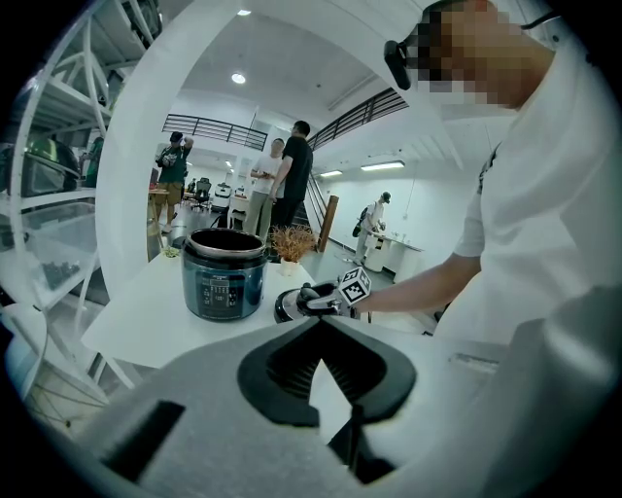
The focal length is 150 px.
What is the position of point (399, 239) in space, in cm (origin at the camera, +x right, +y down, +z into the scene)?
(181.4, -14.8, 288.2)

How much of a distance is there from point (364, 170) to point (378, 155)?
0.946 m

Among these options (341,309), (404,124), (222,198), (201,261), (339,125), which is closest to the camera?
(201,261)

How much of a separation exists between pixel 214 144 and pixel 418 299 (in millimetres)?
6746

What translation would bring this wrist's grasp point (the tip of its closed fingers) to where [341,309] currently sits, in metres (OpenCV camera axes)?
(0.073, 0.142, 0.317)

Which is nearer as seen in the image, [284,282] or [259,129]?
[284,282]

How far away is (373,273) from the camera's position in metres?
2.854

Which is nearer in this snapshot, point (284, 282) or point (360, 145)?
point (284, 282)

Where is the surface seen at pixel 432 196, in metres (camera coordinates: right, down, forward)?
(2.270, -0.960, 2.298)

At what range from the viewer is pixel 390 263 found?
3.020 metres

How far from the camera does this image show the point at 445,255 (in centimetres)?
205.2

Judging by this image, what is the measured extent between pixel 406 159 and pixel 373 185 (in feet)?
3.602

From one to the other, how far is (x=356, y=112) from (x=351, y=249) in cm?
359.0

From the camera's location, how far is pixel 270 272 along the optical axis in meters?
0.723

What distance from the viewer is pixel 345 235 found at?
14.396 feet

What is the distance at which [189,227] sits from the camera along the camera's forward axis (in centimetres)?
248.7

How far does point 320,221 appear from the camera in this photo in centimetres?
348.0

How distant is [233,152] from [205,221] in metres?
3.143

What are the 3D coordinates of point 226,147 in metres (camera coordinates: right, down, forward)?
(-3.245, -3.660, 4.296)

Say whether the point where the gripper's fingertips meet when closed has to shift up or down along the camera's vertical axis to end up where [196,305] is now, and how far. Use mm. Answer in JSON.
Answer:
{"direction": "down", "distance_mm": 93}

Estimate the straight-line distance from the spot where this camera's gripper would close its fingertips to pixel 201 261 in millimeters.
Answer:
303

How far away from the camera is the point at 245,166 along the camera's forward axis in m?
4.788

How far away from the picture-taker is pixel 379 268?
2975mm

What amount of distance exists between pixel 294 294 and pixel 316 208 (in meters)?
3.408

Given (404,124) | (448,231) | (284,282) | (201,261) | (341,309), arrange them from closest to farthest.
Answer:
(201,261), (341,309), (284,282), (404,124), (448,231)

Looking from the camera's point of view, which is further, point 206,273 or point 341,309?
point 341,309

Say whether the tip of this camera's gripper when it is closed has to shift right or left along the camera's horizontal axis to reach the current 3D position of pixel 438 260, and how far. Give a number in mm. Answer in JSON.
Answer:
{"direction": "right", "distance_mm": 2189}
